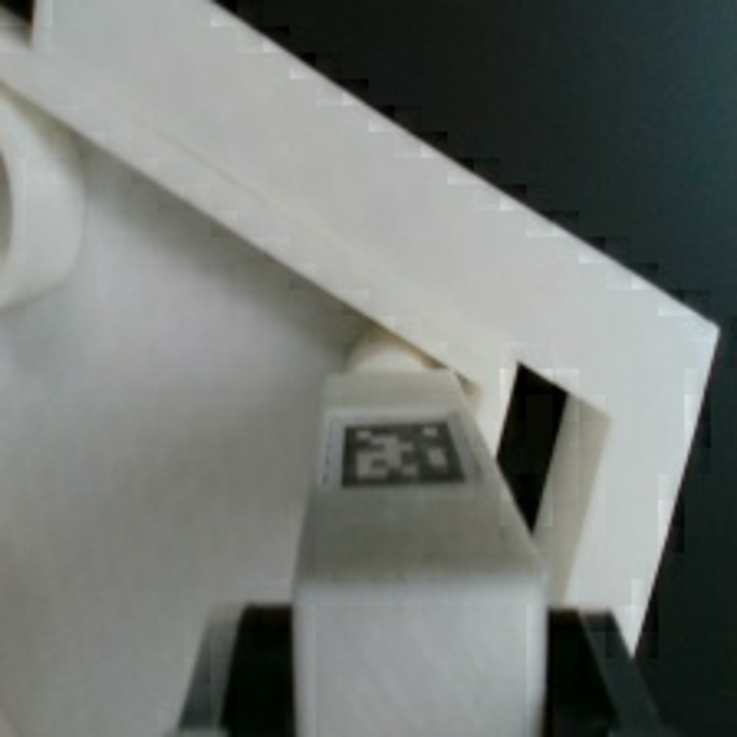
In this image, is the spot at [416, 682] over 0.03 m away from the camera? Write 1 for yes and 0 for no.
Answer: 1
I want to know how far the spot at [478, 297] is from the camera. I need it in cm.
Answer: 12.7
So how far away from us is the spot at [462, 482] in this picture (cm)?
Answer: 8.0
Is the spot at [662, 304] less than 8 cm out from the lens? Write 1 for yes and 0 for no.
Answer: 0
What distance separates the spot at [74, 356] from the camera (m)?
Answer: 0.162
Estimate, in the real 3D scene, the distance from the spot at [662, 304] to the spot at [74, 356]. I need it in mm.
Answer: 166
